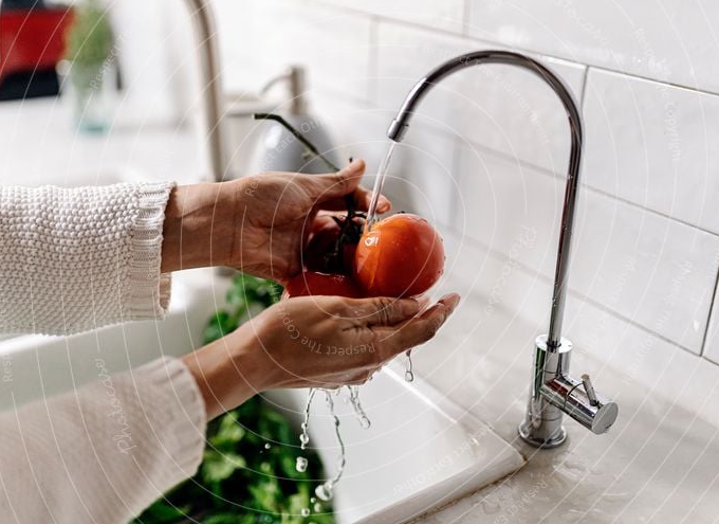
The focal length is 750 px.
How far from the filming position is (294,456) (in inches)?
20.3

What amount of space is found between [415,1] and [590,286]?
11.0 inches

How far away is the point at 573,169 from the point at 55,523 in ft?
1.11

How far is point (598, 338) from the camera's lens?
535 mm

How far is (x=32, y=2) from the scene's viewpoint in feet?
3.52

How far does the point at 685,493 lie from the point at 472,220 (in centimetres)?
25

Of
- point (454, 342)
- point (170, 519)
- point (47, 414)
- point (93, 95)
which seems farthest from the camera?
point (93, 95)

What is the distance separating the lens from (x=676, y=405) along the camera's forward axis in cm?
51

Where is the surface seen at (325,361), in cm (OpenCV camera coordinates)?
(-2, 6, 45)

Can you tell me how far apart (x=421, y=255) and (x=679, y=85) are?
0.65 ft

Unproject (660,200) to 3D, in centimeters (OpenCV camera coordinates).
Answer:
(20, -4, 50)

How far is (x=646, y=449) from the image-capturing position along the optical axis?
0.49m

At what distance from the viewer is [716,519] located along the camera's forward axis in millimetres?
434

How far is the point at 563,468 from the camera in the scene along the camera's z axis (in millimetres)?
484

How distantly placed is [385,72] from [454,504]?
0.39 m

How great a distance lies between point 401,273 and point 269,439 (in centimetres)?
18

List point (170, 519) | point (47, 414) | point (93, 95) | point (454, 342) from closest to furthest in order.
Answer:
1. point (47, 414)
2. point (170, 519)
3. point (454, 342)
4. point (93, 95)

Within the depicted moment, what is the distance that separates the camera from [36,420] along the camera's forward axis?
389 millimetres

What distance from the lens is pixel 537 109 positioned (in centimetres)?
55

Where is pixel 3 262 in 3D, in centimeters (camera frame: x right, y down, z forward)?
(-22, 0, 46)

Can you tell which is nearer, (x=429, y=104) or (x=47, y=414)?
(x=47, y=414)

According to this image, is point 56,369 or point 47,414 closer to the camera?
point 47,414

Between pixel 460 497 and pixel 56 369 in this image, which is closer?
pixel 460 497
